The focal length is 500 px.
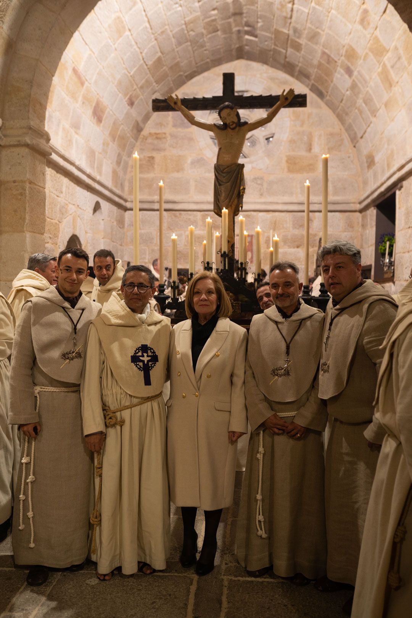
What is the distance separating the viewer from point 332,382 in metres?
2.55

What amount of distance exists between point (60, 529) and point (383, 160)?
7875mm

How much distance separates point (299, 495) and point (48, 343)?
1.63 metres

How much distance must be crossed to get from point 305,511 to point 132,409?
1.11 m

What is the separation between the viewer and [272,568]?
9.33ft

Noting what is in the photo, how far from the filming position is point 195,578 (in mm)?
2717

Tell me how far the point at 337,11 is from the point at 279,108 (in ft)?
14.2

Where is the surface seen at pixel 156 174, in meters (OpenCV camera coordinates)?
(-1.04, -2.80, 10.32)

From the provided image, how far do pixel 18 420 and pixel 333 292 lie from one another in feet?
6.03

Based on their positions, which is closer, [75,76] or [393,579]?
[393,579]

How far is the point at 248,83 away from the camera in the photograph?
1016cm

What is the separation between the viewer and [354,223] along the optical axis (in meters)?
10.1

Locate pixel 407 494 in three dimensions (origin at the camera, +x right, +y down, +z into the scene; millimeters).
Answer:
(763, 701, 1872)

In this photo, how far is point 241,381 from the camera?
286 cm

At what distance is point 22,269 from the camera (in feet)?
15.6

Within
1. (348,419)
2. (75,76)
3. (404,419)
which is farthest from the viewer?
(75,76)

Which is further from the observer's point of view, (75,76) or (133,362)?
(75,76)

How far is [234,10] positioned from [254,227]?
3.88 m

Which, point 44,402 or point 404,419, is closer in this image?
point 404,419

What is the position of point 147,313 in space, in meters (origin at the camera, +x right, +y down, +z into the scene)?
(-0.35, 0.03, 2.97)

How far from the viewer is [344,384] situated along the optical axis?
2506mm

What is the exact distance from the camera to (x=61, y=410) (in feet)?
9.18

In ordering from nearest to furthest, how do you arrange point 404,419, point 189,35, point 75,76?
point 404,419, point 75,76, point 189,35
